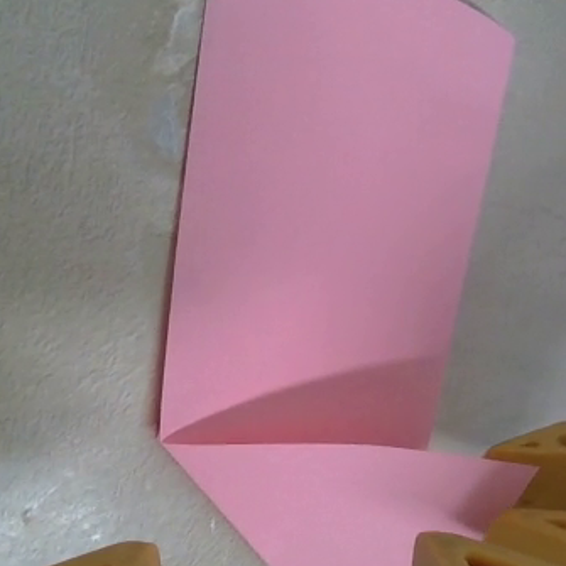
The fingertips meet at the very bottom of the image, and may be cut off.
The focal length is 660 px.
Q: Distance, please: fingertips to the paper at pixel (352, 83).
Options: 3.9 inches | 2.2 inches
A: 3.9 inches
